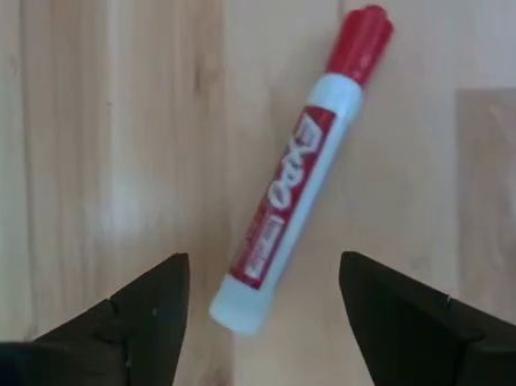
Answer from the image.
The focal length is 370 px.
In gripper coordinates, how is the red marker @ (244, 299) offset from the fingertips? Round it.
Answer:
1 cm to the left, then 2 cm down, then 1 cm forward
